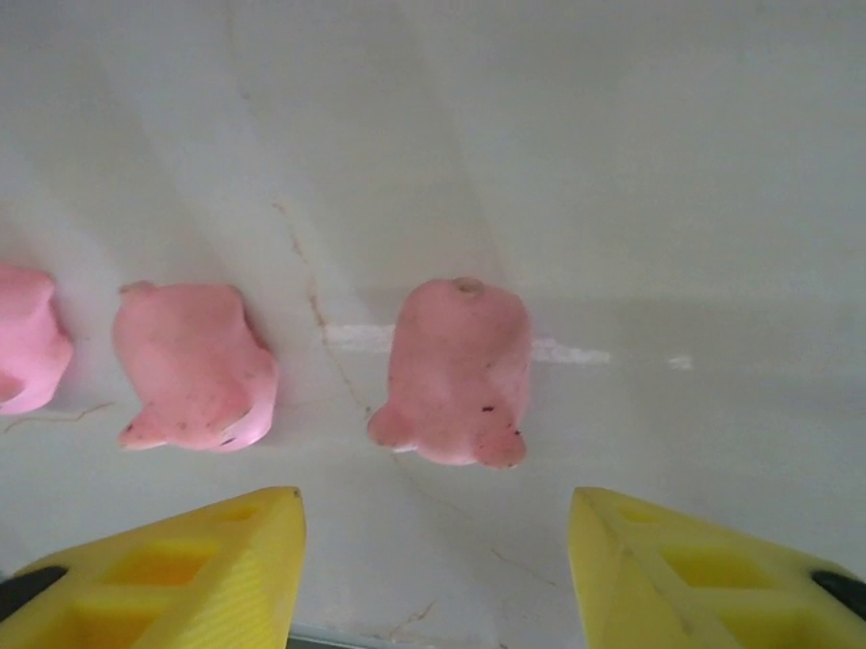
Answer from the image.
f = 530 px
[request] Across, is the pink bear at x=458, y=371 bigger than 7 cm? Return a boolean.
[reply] False
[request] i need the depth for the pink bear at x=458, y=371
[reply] 11.1 cm.
